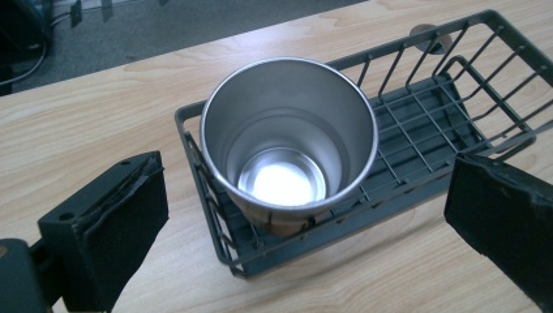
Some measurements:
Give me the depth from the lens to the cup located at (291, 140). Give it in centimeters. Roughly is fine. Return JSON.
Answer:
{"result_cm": 18}
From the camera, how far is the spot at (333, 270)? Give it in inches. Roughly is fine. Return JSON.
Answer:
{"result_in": 9}
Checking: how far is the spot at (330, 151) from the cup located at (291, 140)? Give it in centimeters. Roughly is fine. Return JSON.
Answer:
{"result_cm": 3}
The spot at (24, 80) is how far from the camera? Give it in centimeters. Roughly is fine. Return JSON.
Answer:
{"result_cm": 110}
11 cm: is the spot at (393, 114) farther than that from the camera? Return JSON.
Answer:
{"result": true}
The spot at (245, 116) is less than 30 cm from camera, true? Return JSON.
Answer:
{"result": true}
